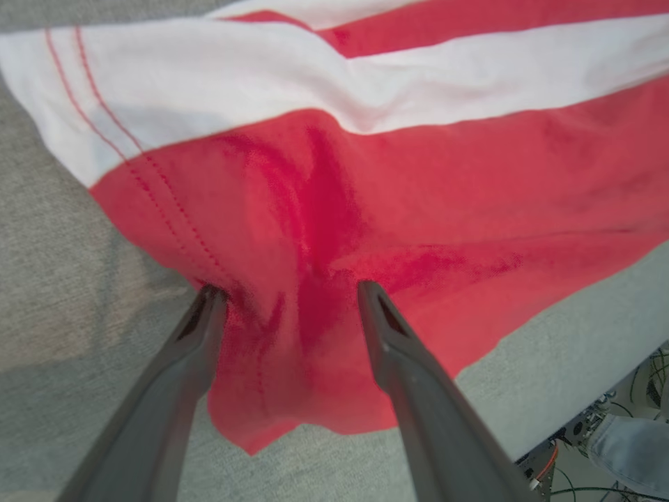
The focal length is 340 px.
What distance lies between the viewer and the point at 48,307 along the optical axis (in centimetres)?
9.6

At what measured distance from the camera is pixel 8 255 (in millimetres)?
91

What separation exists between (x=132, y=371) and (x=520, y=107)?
0.194 metres

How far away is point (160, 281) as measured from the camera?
10.9 cm

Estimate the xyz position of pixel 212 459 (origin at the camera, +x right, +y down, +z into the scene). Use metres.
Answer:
(-0.046, 0.080, 0.127)

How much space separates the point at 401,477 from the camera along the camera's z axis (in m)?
0.170

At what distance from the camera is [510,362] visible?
0.628ft

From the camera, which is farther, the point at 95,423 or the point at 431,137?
the point at 431,137

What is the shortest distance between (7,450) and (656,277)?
13.95 inches

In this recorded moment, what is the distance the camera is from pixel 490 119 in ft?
0.520

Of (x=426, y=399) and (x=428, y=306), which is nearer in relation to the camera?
(x=426, y=399)

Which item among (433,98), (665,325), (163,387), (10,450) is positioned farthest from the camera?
(665,325)

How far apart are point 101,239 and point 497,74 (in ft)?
0.563

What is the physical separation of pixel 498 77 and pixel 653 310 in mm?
211

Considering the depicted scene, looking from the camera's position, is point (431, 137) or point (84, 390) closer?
point (84, 390)

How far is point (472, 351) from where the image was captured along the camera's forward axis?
17.6 centimetres

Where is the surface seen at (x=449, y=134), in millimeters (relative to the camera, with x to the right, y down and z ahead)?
(49, -49, 150)

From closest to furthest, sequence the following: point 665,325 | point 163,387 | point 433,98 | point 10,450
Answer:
point 163,387
point 10,450
point 433,98
point 665,325

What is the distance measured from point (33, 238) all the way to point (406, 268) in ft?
0.438

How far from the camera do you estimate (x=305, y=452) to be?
0.148 meters

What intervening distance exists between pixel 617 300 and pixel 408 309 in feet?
0.546

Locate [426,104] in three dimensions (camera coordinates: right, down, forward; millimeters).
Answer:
(38, -60, 145)

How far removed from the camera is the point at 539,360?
20.1 centimetres
